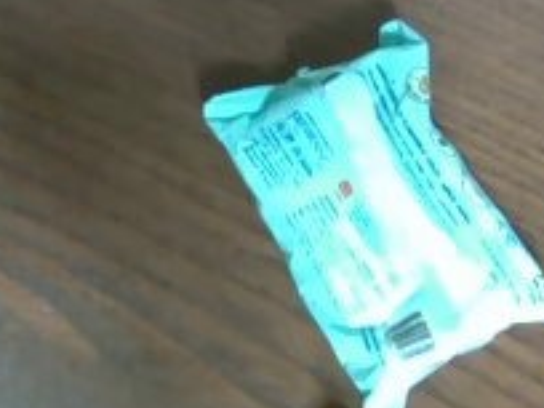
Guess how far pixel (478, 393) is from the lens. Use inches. 12.9
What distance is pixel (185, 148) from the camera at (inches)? 12.2
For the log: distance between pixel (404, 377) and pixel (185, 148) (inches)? 4.1
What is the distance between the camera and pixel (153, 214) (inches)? 11.9
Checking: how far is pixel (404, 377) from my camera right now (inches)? 11.4
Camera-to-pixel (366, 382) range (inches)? 11.6
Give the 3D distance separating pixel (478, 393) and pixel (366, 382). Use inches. 2.2
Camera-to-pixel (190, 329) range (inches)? 11.8
